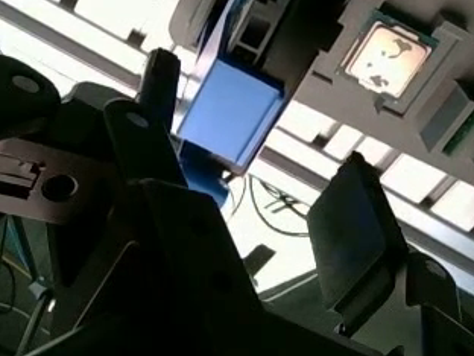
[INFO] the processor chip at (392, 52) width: 3.3 cm
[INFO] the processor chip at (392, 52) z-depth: 29.9 cm
